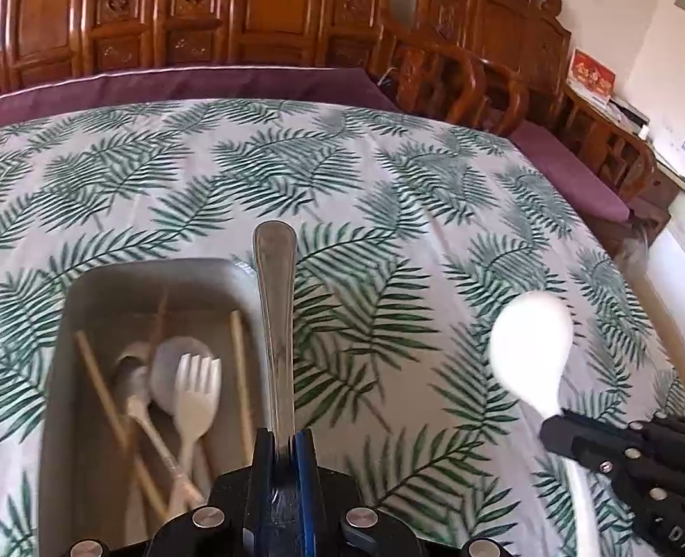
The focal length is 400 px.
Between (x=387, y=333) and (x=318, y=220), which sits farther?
(x=318, y=220)

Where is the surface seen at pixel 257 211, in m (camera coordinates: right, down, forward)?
(-0.078, -0.064, 0.365)

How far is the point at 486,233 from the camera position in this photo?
1.443 ft

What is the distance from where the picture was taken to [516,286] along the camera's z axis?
0.385 metres

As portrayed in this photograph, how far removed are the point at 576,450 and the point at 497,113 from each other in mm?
883

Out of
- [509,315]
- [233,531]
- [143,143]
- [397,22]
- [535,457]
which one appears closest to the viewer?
[233,531]

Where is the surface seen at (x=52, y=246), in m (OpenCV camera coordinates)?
(-0.252, -0.039, 0.281)

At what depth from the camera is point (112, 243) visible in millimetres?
298

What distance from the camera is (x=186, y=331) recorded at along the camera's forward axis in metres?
0.253

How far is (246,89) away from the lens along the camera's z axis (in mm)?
866

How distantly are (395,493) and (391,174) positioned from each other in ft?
1.203

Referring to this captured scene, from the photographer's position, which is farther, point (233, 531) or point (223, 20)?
point (223, 20)

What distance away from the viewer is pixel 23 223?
29.2cm

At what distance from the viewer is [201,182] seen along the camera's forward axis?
38.0 centimetres

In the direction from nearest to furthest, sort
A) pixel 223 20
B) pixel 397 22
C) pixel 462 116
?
pixel 462 116, pixel 223 20, pixel 397 22

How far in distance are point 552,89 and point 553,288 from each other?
1.361 m

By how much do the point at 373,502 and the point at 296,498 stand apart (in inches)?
4.89

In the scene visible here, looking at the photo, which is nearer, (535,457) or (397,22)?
(535,457)

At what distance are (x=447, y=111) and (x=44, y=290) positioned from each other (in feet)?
2.757

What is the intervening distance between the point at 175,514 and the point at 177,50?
118.7 cm

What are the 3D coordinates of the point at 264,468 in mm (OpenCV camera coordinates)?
(-19, 48, 90)

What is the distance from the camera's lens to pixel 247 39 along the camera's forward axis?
0.995 metres

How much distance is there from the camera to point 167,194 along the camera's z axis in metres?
0.356
